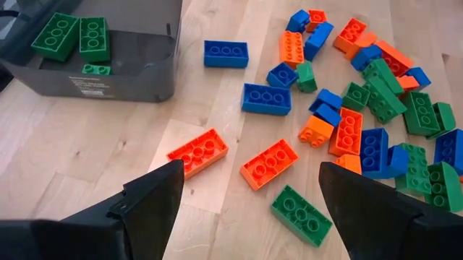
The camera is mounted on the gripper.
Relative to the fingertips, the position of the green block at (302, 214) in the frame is lower.
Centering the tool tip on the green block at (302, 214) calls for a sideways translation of 66mm to the right.
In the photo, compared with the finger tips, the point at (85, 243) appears lower.
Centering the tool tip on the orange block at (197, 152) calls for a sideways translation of 52mm to the left.
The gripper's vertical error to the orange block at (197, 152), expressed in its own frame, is 60mm down.
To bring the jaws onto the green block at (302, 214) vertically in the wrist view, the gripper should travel 121mm down.
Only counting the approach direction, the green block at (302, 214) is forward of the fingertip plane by 118mm.
